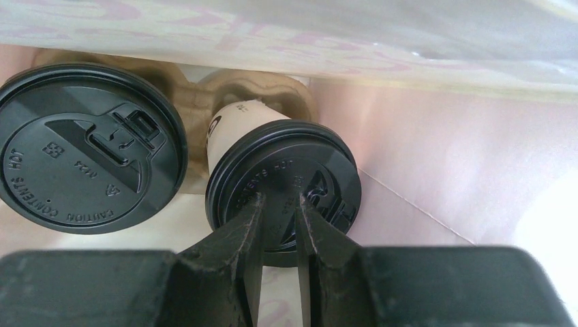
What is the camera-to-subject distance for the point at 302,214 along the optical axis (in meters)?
0.116

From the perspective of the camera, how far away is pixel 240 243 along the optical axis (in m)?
0.086

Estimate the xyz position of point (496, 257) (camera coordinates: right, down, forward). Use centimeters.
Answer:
(2.5, 1.1, 3.4)

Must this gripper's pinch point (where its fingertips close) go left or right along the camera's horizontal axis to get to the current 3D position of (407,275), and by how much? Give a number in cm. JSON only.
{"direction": "right", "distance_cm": 1.7}

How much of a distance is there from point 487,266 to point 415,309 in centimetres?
1.1

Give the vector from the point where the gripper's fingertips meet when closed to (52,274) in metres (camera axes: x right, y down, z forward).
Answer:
(-0.023, -0.006, -0.117)

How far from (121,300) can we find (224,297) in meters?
0.026

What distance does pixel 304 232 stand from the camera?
100 mm

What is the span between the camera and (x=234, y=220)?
0.353 feet

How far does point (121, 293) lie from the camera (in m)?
0.031

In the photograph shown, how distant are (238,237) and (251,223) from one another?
13mm

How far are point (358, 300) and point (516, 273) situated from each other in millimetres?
19

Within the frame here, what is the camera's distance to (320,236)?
0.092 metres

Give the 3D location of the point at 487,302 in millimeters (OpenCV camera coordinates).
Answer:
(21, 14, 31)

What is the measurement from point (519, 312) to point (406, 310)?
0.038 ft

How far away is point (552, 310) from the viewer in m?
0.031

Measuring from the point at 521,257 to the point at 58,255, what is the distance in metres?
0.054

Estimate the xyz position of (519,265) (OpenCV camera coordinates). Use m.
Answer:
(0.027, 0.011, 0.034)

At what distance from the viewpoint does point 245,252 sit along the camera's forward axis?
3.14 inches

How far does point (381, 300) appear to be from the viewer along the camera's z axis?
3.3 cm

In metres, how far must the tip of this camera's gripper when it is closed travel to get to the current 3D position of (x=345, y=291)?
0.104
